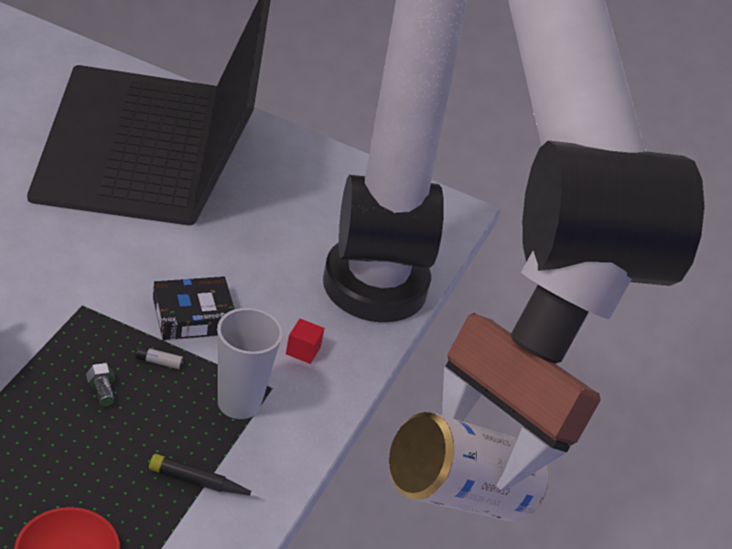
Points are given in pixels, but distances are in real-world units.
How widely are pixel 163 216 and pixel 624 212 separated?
0.796 m

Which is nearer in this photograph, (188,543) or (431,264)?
(188,543)

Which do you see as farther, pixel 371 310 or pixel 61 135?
pixel 61 135

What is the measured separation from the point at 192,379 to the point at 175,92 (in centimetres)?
53.7

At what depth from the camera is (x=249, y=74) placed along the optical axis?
1.524 metres

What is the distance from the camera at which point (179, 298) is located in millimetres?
1427

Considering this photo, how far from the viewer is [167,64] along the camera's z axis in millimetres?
3266

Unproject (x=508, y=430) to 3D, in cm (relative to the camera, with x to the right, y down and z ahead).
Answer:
(28.5, 31.2, 249.6)

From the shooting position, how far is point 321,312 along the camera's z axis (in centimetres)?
149.2

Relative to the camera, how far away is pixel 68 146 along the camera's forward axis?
1.627 metres

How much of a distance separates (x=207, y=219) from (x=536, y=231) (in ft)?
2.380

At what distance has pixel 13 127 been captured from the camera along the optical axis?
1.658 metres

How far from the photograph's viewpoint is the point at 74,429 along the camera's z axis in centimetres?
129.7

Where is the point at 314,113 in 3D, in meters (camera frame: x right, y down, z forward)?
(-0.133, -0.413, 3.210)

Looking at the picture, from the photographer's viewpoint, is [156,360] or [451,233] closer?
[156,360]

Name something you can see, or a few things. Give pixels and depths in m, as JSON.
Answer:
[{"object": "battery", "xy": [159, 358], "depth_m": 1.375}, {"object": "marker", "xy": [197, 476], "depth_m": 1.259}]

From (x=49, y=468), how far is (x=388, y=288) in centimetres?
45.4

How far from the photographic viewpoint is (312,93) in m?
3.277
